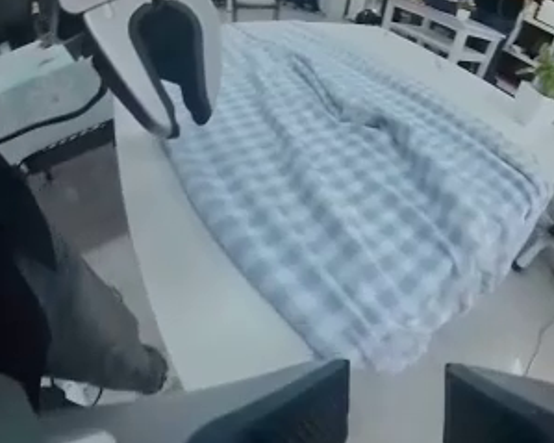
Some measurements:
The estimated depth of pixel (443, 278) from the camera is 159 mm.
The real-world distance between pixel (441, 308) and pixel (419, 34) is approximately 2316 mm.
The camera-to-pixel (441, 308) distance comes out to 160 mm.
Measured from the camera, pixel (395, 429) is 668 mm away.
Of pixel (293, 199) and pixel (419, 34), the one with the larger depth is pixel (419, 34).
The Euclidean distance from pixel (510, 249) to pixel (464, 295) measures 73 mm.
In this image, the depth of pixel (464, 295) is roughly 166 mm.
